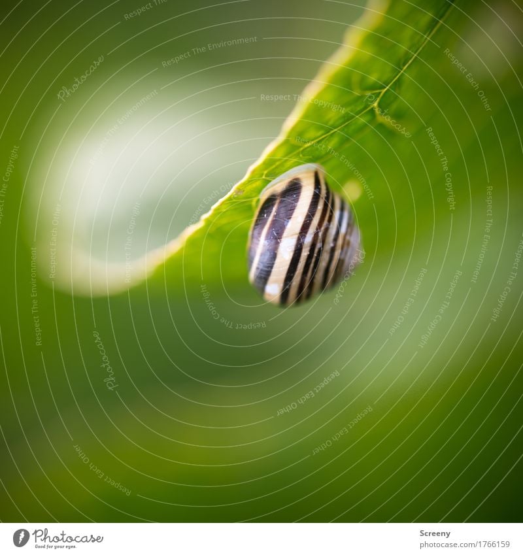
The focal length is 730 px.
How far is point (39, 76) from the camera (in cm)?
10.2
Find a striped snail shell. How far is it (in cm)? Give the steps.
Position in the image: (301, 237)
Edge pixels: (286, 305), (315, 164)
Apparent size = sqrt((315 - 286)^2 + (305 - 164)^2) = 144 px
True size ≈ 1.9 cm
Distance = focal length * true size / apparent size = 730 * 1.9 / 144 = 9.6 cm
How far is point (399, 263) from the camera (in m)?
0.100
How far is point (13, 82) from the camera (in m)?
0.102
